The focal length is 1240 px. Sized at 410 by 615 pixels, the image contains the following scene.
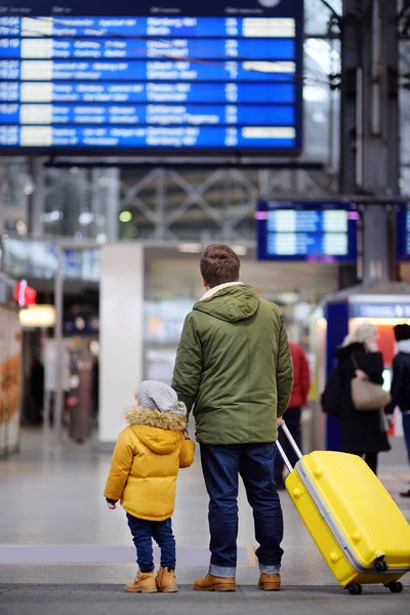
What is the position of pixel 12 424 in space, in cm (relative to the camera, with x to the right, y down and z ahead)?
(-258, 158, 1661)

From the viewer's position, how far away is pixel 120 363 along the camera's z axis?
694 inches

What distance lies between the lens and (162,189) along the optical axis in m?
44.5

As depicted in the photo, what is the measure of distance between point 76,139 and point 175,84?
3.55 ft

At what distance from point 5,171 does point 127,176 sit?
29.5 ft

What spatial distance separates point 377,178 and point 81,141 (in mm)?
3960

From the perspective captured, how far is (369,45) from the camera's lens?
45.8 feet

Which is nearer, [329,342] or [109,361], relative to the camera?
[329,342]

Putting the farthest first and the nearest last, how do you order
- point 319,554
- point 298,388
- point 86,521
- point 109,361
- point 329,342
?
point 109,361
point 329,342
point 298,388
point 86,521
point 319,554

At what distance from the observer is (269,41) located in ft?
38.5

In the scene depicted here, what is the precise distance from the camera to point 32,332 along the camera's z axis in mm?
28781

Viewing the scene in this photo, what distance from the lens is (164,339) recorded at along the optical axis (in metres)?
17.7

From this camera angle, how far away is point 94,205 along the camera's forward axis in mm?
40312

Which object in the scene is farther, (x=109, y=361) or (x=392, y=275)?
(x=109, y=361)

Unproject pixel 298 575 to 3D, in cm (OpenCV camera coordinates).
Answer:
(48, 138, 635)

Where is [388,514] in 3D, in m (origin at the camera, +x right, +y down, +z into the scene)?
(0.84, 0.94, 5.61)

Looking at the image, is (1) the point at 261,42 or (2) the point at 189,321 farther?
(1) the point at 261,42

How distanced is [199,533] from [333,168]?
1552cm

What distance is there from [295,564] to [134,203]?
37.7 meters

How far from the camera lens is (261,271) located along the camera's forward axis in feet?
59.7

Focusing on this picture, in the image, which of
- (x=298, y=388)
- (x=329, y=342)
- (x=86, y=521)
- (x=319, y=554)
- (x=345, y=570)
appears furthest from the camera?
(x=329, y=342)

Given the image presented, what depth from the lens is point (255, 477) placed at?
5.68 metres

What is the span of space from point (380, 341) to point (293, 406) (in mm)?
2872
